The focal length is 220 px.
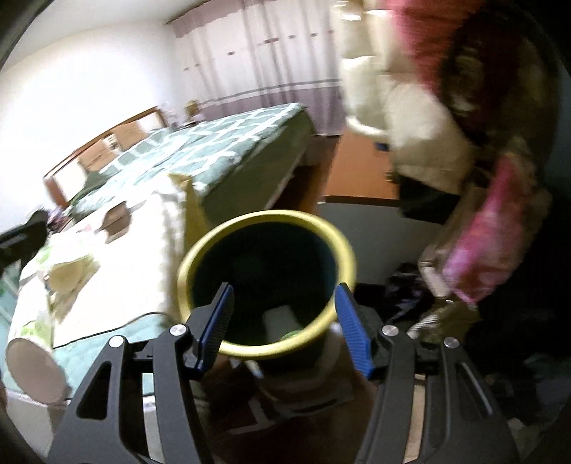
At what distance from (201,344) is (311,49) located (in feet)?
9.820

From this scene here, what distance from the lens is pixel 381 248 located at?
63.2cm

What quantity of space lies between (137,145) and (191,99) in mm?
1476

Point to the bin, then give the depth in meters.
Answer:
(266, 286), 0.411 meters

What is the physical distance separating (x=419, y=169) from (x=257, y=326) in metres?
0.417

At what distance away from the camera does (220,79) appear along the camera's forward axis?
8.265 feet

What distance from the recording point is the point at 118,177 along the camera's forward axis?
1403mm

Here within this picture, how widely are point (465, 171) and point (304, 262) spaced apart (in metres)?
0.276

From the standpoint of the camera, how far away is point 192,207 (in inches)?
19.53

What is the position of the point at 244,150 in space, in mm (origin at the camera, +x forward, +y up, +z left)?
(1063, 429, 199)

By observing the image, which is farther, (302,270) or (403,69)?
(302,270)

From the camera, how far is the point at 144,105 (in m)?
2.213

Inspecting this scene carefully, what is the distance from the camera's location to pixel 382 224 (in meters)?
0.576

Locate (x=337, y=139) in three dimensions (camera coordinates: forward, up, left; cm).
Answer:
(255.7, 120.0, -68.1)

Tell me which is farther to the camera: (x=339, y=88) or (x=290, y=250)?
(x=339, y=88)

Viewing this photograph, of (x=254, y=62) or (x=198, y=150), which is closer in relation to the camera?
(x=198, y=150)

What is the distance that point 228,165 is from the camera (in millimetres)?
937

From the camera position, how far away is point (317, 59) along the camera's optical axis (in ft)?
6.678
